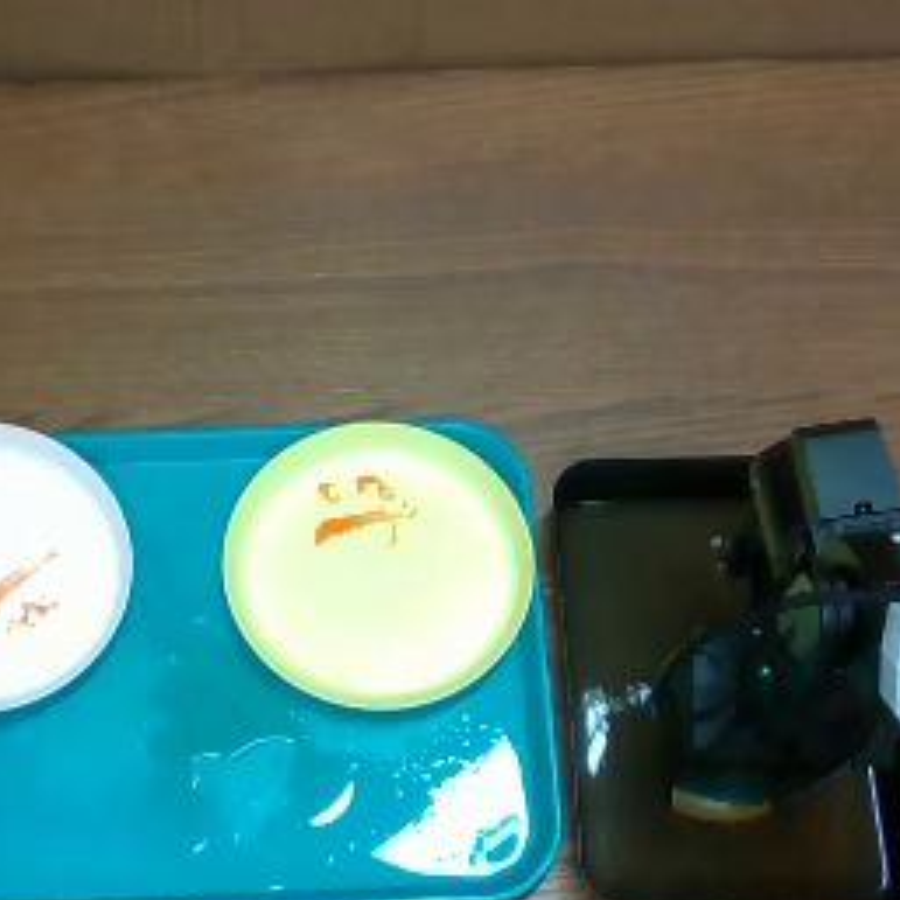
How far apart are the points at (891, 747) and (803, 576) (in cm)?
18.8
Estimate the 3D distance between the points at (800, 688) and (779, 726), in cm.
4.3
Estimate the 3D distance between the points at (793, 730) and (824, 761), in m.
0.04
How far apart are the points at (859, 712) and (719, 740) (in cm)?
8.6
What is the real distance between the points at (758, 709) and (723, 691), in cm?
2.5
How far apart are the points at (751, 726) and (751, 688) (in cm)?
2.2
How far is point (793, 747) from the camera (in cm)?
77.8
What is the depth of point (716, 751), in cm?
78.6
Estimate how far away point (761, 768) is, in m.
0.79
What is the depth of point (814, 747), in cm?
77.3
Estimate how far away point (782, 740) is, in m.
0.78
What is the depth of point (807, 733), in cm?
75.6
